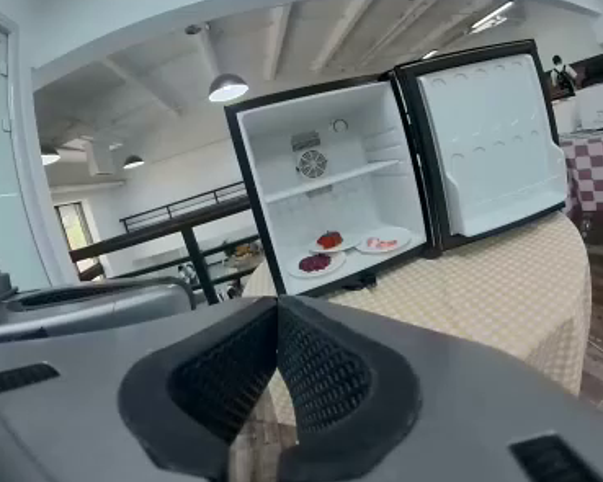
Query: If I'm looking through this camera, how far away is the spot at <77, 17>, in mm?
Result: 735
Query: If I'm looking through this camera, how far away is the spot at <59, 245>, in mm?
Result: 1046
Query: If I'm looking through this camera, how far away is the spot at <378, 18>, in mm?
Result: 3253
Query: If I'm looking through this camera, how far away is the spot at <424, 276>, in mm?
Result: 578
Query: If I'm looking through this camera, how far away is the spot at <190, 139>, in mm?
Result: 4501
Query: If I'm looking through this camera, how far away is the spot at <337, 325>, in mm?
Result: 89
